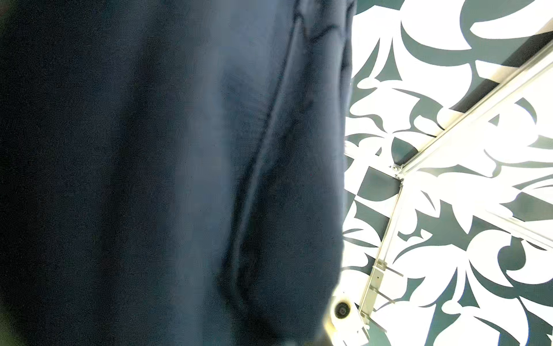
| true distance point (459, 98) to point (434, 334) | 0.637 meters |
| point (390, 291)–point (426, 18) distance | 0.698 meters |
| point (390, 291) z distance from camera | 0.630 meters |
